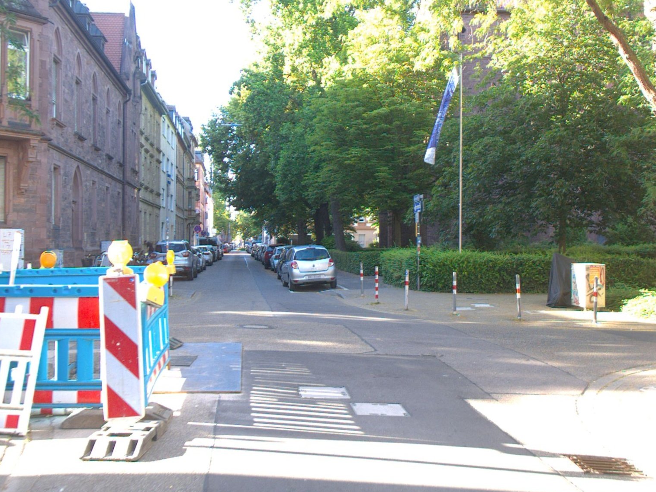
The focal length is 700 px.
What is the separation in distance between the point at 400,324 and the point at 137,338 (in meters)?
8.83

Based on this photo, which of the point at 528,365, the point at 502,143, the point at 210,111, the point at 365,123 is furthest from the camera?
the point at 210,111

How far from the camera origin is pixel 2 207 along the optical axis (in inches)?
860

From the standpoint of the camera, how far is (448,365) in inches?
350

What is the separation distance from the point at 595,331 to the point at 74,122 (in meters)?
21.3

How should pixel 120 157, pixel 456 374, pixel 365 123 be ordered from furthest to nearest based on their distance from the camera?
1. pixel 120 157
2. pixel 365 123
3. pixel 456 374

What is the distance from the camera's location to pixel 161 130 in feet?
183

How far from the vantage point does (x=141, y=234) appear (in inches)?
1819

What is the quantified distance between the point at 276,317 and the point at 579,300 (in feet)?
26.3

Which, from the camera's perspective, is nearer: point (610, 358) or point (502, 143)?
point (610, 358)

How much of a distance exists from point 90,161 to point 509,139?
17.7 metres

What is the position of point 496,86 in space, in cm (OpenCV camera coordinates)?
(621, -561, 2576)

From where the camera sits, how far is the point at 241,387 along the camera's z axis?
7027 mm

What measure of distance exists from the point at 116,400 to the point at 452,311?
41.4 ft

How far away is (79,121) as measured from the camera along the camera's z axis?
28473mm

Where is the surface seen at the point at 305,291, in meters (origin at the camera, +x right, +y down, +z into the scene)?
(-0.75, 1.47, 23.33)

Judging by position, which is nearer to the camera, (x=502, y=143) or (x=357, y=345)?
(x=357, y=345)

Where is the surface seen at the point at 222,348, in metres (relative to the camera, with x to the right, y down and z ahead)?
(-1.43, 1.33, 9.44)

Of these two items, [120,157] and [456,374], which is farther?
[120,157]

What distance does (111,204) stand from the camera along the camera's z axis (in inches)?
1386

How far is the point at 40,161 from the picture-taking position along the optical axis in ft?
74.1

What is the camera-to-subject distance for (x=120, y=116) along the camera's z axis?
1499 inches

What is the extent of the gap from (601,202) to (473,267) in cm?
619
